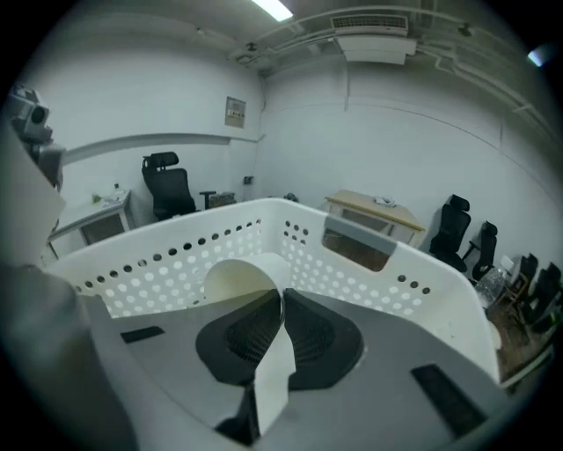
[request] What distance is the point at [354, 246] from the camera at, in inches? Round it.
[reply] 75
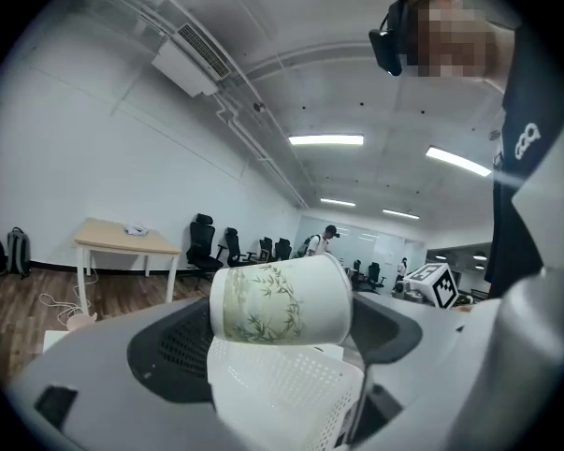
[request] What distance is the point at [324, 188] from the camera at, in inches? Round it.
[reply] 225
